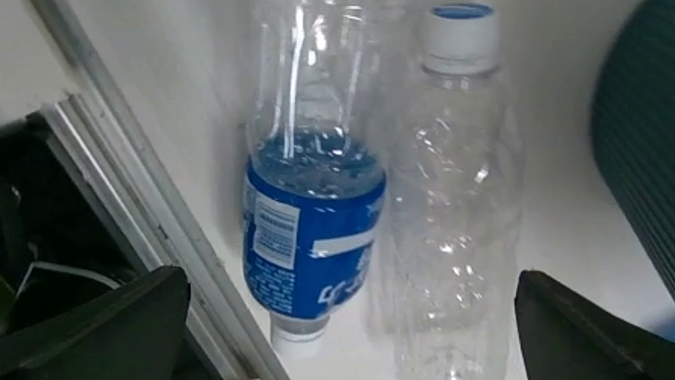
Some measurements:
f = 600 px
What about the blue label seen at x=306, y=242, within 2.7 inches of the jaw tips? True or false? Answer: false
